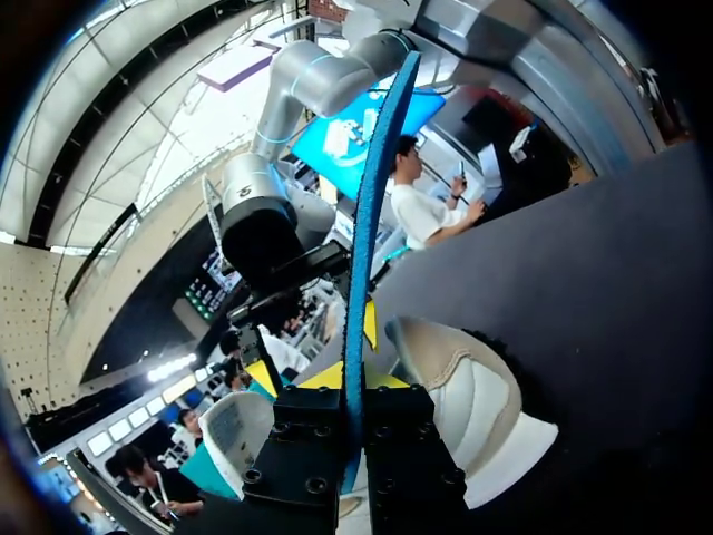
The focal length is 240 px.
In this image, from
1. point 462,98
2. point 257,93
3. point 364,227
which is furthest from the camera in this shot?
point 257,93

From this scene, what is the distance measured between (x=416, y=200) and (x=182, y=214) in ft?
17.820

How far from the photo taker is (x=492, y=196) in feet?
3.377

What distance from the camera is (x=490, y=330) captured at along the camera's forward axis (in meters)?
0.217

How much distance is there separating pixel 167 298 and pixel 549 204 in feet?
21.595

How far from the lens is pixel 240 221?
172 mm

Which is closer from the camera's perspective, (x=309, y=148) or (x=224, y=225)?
(x=224, y=225)

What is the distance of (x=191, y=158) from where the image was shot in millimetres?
3721

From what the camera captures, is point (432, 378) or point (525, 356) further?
point (525, 356)

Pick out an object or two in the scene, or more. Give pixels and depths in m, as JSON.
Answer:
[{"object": "shoe", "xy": [468, 401], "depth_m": 0.081}, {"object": "insole", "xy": [369, 222], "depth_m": 0.077}]

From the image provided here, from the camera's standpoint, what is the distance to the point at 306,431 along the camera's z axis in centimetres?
6.1

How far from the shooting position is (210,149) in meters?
3.936

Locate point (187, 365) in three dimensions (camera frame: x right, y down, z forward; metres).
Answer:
(-4.149, 2.293, 4.469)

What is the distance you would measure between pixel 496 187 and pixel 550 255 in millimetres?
1135

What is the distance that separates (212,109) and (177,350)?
5.542 meters

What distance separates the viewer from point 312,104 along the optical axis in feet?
1.162

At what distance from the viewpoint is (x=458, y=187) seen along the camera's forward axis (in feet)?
4.152

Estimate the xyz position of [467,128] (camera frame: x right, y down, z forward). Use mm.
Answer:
(836, -1067, 1360)
